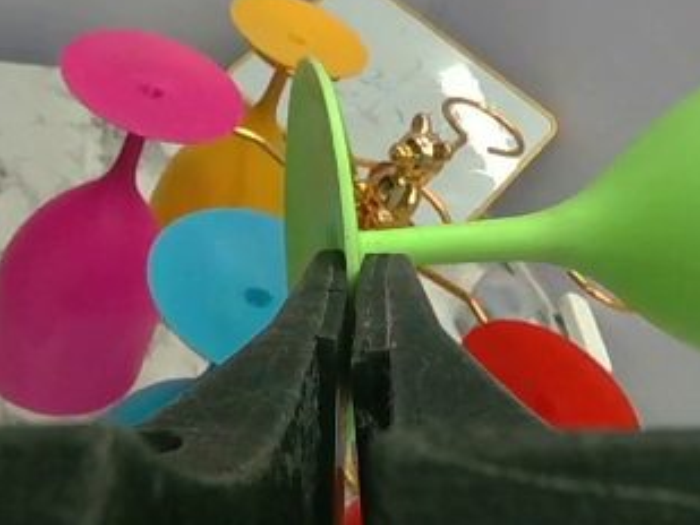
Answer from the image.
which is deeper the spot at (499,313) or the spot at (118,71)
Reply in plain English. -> The farther one is the spot at (499,313).
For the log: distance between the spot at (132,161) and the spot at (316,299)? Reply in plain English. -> Roughly 11.1 inches in a straight line.
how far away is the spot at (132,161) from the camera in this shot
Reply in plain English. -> Maybe 15.1 inches.
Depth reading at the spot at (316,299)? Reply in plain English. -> Roughly 4.7 inches.
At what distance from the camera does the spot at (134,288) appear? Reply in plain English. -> Its depth is about 16.0 inches.
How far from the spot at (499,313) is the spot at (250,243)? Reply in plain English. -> Just about 20.2 inches.
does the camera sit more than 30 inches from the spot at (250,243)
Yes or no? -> No.
